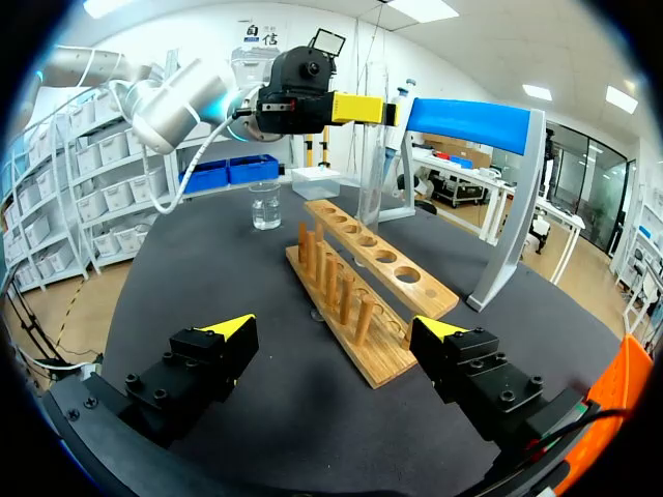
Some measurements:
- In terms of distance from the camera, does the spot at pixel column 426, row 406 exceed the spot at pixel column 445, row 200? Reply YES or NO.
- NO
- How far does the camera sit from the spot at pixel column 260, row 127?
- around 24.9 cm
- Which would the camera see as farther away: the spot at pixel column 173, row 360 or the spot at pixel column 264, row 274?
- the spot at pixel column 264, row 274
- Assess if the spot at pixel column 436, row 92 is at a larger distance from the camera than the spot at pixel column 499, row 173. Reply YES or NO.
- YES
